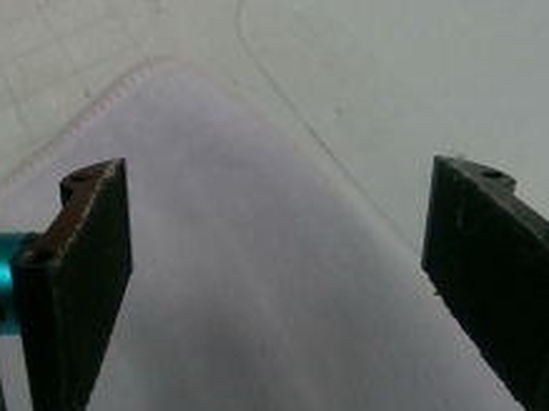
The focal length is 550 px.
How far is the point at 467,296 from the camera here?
3.59 inches

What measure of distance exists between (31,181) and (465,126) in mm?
139

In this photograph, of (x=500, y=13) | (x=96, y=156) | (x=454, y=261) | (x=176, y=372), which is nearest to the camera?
(x=454, y=261)

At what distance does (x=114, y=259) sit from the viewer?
0.088 metres

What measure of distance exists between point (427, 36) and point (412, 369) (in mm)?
114

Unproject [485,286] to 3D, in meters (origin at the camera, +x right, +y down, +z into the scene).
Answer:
(0.031, 0.012, 0.086)

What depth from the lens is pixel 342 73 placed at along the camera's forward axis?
18.7cm

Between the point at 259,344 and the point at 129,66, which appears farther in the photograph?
the point at 129,66

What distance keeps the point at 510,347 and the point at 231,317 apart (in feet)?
0.272

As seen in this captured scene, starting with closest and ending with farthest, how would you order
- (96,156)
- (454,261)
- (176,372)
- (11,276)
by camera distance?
(11,276), (454,261), (176,372), (96,156)

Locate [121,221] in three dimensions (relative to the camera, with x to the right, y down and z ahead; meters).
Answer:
(-0.027, 0.003, 0.095)

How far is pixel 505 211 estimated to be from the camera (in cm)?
8.1

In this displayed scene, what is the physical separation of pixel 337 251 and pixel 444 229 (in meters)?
0.062

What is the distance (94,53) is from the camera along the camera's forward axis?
0.629ft

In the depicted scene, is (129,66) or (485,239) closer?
(485,239)

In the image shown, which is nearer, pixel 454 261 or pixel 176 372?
pixel 454 261

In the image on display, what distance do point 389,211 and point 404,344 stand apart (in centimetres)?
3.8

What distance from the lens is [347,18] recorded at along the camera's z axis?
19.8cm

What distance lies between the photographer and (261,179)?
168mm

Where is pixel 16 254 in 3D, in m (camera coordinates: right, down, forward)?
(-0.035, 0.007, 0.070)

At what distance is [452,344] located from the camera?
14.7 centimetres

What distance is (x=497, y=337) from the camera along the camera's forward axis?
83 millimetres

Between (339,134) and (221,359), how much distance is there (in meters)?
0.078
